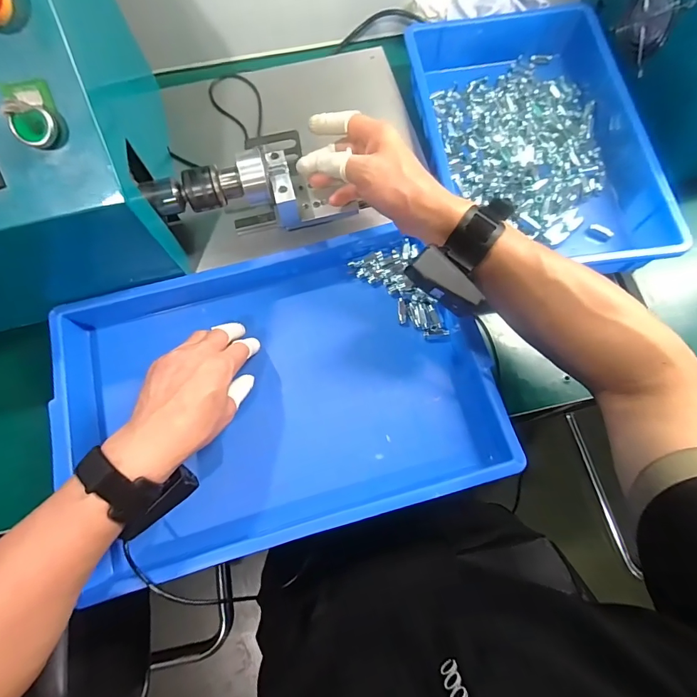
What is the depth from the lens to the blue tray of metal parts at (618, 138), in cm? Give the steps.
Edge pixels: (492, 16), (603, 272)
True span across the line of sight ~ 34.6 cm
Apparent span = sqrt((603 - 492)**2 + (272 - 16)**2) = 279 px
Focal length ~ 410 px
Distance from the camera = focal length * true span / apparent span = 410 * 34.6 / 279 = 50.8 cm
